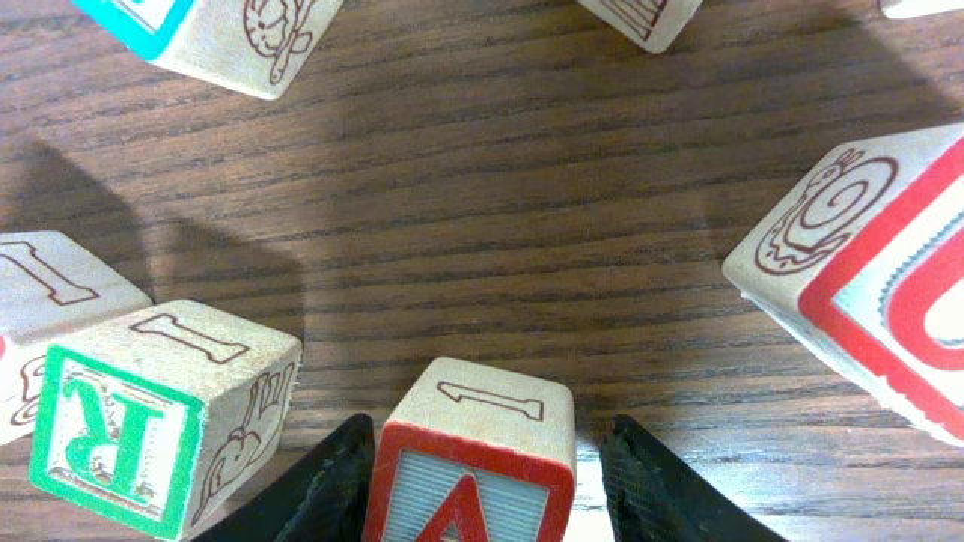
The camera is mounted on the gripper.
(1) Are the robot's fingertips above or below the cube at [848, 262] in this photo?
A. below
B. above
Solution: A
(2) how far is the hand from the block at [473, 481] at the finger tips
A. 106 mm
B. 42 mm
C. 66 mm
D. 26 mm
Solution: D
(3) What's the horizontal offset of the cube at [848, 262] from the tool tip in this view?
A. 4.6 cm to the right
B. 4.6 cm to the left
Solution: A
